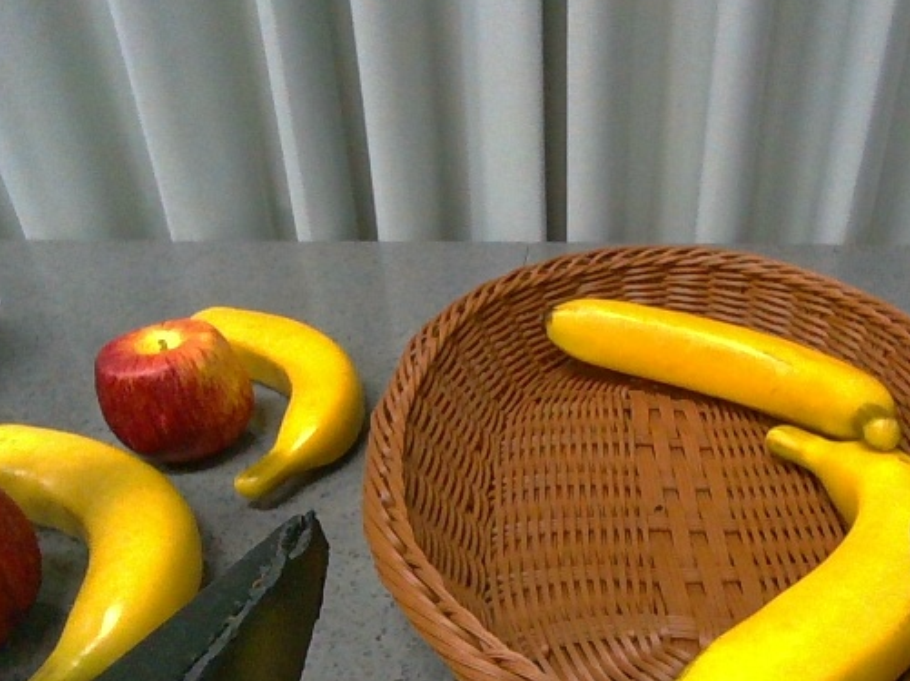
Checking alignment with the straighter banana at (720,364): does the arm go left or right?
I'm going with right.
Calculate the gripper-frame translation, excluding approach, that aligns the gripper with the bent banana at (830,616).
Needs 8 cm right and 10 cm down to point at the bent banana at (830,616).
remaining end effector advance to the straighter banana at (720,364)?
That'd be 25 cm.
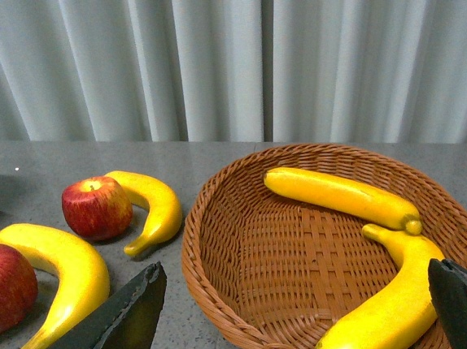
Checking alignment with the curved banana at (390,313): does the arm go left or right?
I'm going with right.
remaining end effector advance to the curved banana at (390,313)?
That'd be 7 cm.
